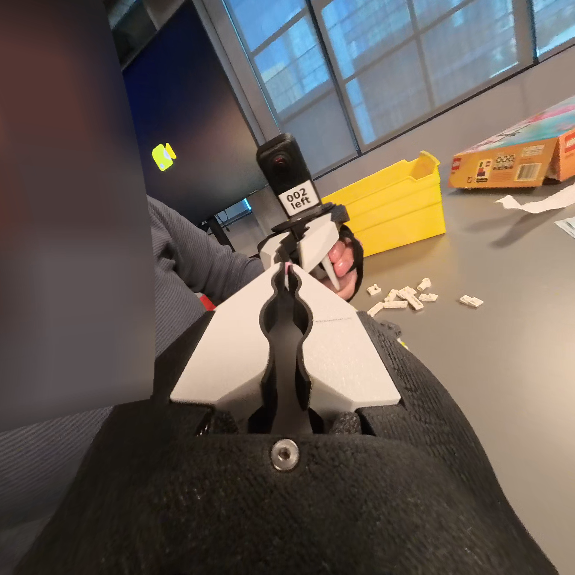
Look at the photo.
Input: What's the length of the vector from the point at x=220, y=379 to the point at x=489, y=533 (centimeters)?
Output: 6
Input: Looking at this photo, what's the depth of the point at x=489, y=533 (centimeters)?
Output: 4
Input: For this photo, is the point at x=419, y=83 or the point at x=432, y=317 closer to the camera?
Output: point at x=432, y=317
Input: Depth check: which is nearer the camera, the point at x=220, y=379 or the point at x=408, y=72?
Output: point at x=220, y=379
